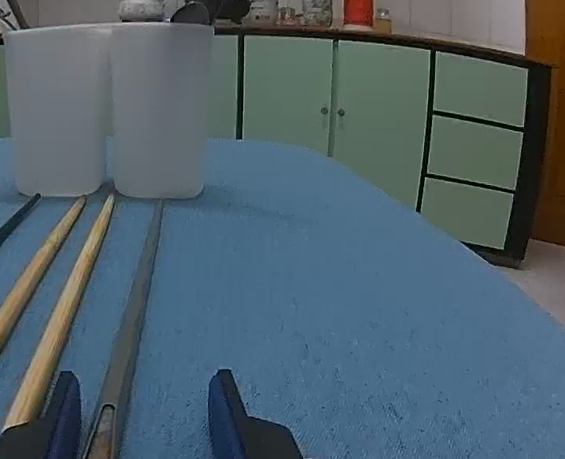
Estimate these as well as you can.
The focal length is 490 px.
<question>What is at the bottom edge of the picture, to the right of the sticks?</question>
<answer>One of my gripper's fingers.</answer>
<question>Between the white holder at (157, 112) and the grey chopstick at (129, 322), which is further from where the shot was taken?</question>
<answer>white holder</answer>
<question>From the camera, how far is the surface at (227, 304) (inches)?</question>
<answer>7</answer>
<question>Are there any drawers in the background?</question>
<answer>Yes, on the right.</answer>
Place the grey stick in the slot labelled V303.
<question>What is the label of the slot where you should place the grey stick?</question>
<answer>V303</answer>
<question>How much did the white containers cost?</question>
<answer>I can't tell from the photo.</answer>
